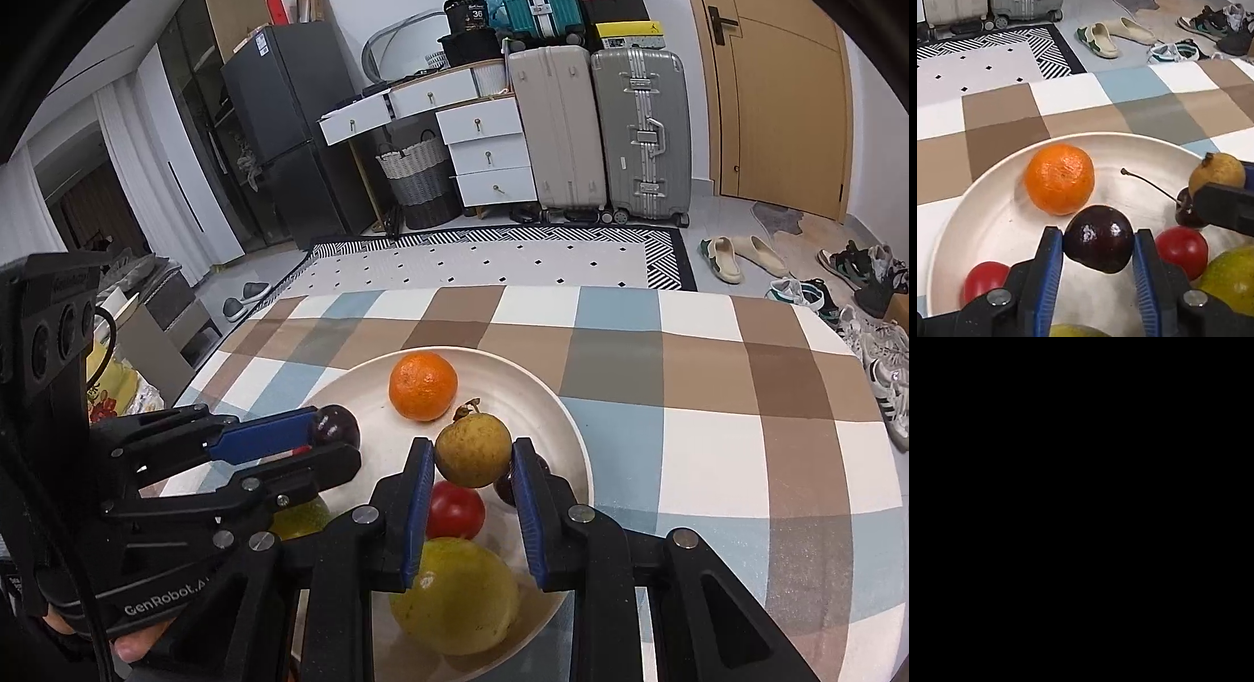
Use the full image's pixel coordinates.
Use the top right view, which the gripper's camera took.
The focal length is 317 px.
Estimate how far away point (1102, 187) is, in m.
0.209
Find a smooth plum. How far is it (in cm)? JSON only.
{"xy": [1100, 239], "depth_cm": 11.5}
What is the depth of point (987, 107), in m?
0.261
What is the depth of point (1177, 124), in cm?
27.2
